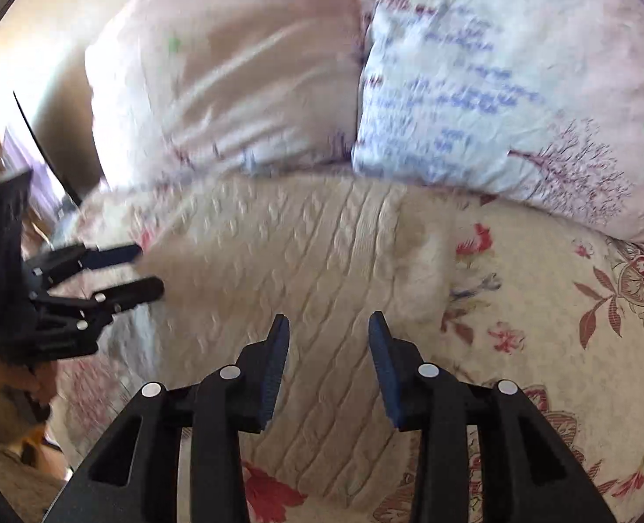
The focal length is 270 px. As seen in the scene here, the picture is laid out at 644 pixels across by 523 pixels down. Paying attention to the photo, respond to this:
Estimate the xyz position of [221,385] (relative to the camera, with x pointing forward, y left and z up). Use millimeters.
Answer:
(71, 30, -37)

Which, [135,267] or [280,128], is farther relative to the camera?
[280,128]

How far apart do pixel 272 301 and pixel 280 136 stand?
173 millimetres

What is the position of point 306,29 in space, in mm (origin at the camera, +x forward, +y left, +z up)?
(180, 16, 212)

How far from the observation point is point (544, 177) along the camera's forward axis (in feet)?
0.51

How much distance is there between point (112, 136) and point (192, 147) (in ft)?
0.54

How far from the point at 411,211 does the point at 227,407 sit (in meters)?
0.19

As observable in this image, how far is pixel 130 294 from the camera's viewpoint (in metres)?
0.13

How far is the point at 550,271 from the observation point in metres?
0.16

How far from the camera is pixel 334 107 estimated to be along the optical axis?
230 millimetres

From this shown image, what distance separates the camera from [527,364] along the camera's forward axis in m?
0.13

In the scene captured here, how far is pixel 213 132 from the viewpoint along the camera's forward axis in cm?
25.3

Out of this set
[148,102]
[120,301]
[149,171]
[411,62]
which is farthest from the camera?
[149,171]

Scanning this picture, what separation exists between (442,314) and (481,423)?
10.1cm

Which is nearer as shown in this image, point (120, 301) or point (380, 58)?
point (120, 301)

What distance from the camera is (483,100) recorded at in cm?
15.3

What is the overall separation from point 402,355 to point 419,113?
7.54 inches

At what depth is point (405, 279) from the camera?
6.87 inches

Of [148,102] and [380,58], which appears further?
[148,102]

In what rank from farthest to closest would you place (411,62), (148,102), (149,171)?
(149,171)
(148,102)
(411,62)

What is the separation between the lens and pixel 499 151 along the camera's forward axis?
6.59 inches

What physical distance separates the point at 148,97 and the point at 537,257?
423mm

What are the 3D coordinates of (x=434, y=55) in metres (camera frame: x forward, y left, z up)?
(0.155, -0.089, 0.165)
